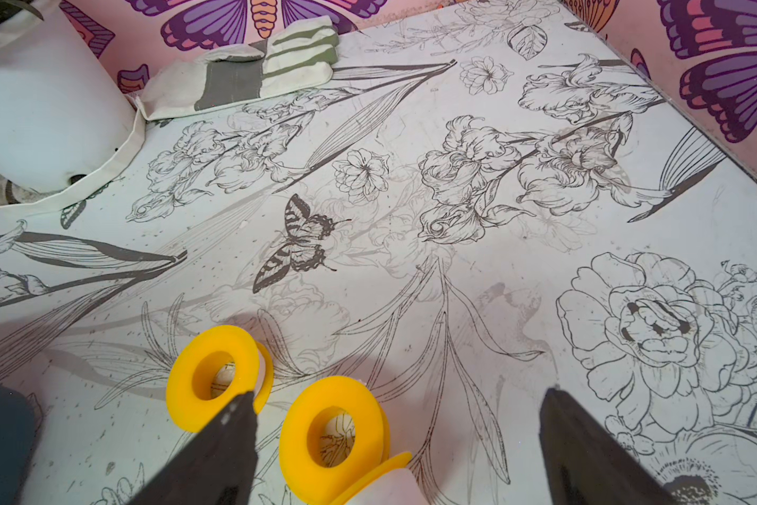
Question: Is a small rightward camera yaw a good way to centre the plant pot located at (30, 106)?
Answer: no

Question: Taking the top-left corner as the origin, which would have the minimum y pixel coordinate, the yellow spool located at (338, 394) or the sealing tape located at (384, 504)?
Answer: the yellow spool

Question: If you crop this photo from the bottom edge upward, is the sealing tape the last of the two to be cut away, compared with the yellow spool?
Answer: no

